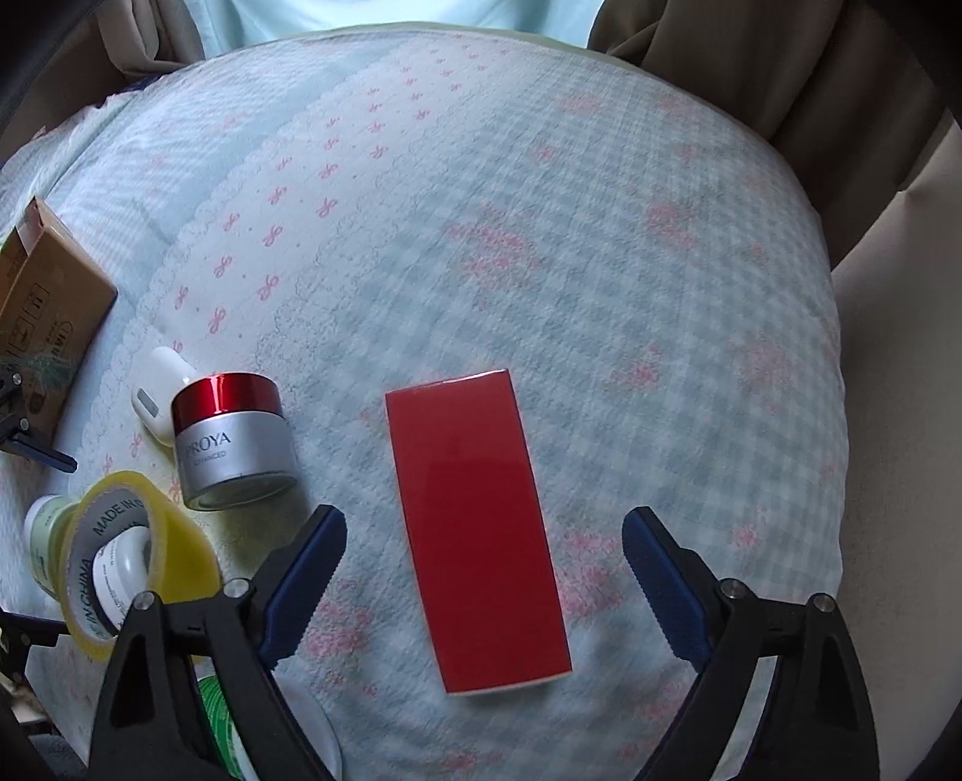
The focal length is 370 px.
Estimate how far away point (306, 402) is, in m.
0.15
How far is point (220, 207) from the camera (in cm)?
18.8
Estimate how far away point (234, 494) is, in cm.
11.8
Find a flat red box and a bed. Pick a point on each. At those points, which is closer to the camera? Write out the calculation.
Flat red box: pixel (475, 529), depth: about 10.5 cm
Bed: pixel (602, 241), depth: about 18.2 cm
Depths: 10.5 < 18.2
Answer: flat red box
